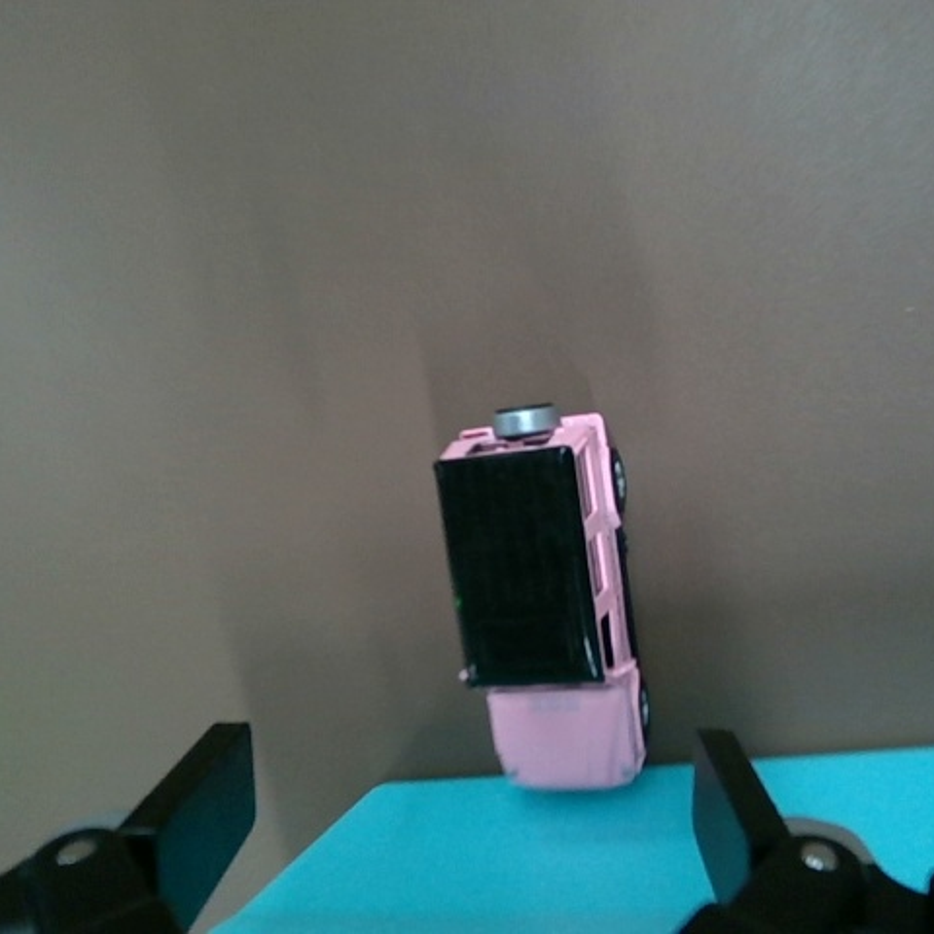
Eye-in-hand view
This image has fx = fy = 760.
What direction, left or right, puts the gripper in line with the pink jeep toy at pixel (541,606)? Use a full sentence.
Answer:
The lateral correction needed for the pink jeep toy at pixel (541,606) is to the right.
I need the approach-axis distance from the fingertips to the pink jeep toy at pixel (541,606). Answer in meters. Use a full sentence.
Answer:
To be level with the pink jeep toy at pixel (541,606), the gripper must still advance 0.06 meters.
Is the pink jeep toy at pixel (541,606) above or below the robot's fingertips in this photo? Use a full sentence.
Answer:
The pink jeep toy at pixel (541,606) appears above the robot's fingertips in the photo.
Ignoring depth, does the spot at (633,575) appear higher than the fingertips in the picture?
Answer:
Yes.
